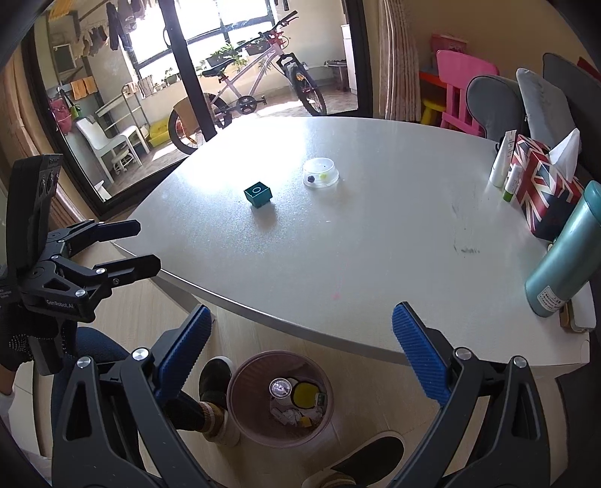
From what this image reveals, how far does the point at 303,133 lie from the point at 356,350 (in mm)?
477

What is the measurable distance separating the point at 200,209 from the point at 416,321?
383 millimetres

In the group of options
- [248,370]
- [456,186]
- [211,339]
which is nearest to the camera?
[456,186]

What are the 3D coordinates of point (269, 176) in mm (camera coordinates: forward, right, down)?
(403, -56, -120)

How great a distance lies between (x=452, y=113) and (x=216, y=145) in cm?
113.6

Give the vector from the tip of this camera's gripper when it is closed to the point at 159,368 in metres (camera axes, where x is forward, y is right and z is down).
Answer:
(-0.065, -0.052, 0.009)

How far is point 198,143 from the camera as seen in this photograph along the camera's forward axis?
1.52 metres

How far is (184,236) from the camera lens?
342mm

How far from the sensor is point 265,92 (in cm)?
240.1

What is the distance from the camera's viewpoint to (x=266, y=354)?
1.415ft

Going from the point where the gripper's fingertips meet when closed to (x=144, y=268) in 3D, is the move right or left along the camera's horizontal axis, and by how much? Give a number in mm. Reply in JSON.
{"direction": "left", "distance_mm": 114}

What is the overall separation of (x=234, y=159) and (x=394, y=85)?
1177 mm

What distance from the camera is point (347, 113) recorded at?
144.2 centimetres

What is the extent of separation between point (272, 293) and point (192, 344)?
163 mm

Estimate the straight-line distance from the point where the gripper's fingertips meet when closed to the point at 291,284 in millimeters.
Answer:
124

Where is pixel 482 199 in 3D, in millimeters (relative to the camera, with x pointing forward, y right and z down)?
(282, 293, -71)

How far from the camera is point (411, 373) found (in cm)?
51.4

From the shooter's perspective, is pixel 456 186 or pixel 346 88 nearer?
pixel 456 186

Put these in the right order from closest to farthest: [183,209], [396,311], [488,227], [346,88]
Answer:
[396,311]
[488,227]
[183,209]
[346,88]

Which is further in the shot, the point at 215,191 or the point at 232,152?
the point at 232,152

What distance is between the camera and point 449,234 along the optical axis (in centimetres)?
25.5

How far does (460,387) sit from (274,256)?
0.25m

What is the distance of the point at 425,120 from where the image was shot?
1176 millimetres

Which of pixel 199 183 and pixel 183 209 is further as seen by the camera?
pixel 199 183

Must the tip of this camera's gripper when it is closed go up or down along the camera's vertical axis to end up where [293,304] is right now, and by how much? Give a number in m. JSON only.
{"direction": "down", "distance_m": 0.027}

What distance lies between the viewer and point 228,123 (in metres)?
1.50

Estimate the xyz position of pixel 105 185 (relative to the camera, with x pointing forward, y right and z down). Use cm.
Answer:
(183.5, -217.1, -64.5)
